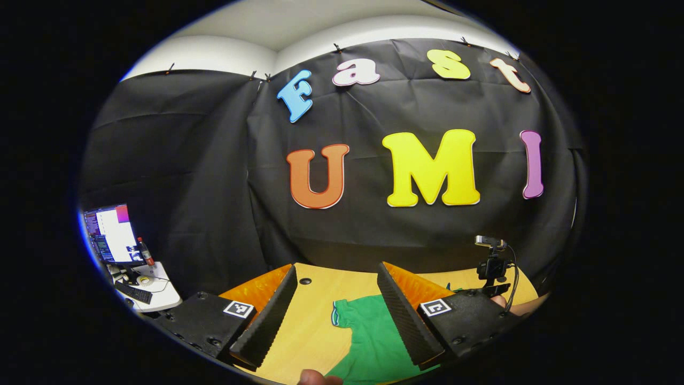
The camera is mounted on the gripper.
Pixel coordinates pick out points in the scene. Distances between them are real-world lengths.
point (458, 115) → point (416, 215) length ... 0.470 metres
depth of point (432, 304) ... 0.064 metres
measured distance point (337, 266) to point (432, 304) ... 0.715 metres
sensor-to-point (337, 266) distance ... 0.711 metres
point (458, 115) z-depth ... 0.464 metres
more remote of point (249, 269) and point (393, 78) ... Point (249, 269)
